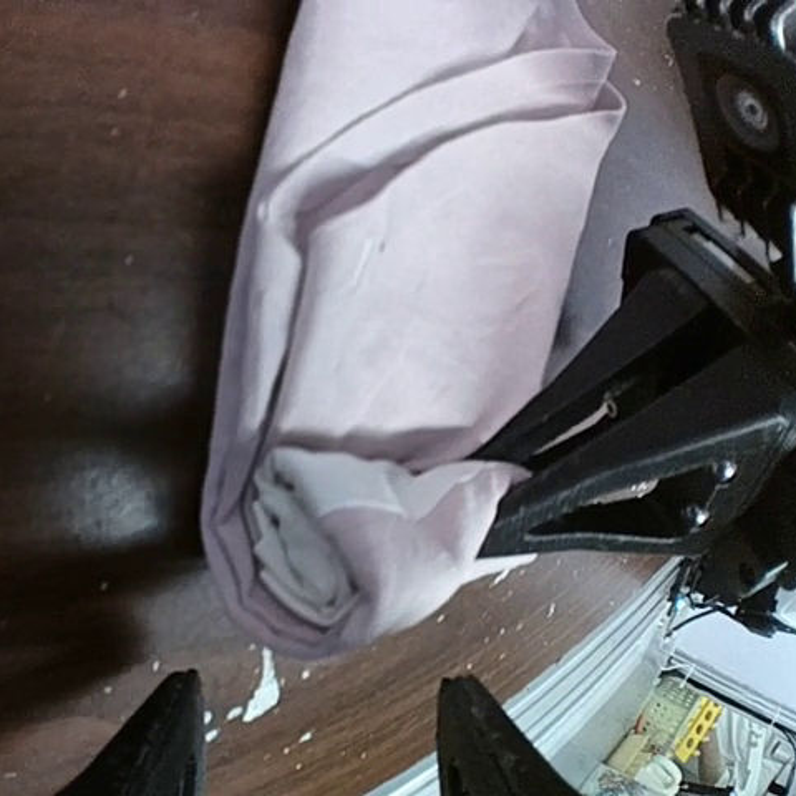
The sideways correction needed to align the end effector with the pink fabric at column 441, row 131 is 0.024 metres to the right.
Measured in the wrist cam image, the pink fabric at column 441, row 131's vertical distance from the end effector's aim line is 0.096 metres up.
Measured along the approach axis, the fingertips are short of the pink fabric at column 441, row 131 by 0.056 metres.
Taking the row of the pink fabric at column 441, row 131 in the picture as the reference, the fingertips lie below it.
